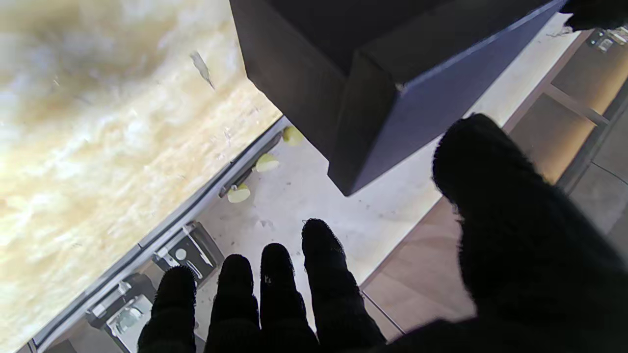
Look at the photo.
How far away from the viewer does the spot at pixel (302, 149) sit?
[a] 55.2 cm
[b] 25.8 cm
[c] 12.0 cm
[a] 55.2 cm

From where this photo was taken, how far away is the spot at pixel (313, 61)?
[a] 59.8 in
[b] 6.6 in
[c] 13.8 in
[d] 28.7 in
[b] 6.6 in

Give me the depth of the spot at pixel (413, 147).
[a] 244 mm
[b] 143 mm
[a] 244 mm

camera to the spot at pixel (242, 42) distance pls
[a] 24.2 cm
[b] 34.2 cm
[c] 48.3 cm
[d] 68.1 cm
[a] 24.2 cm

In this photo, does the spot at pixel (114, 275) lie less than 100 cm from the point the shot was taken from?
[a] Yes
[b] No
[a] Yes

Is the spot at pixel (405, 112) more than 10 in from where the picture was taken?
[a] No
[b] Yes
[a] No

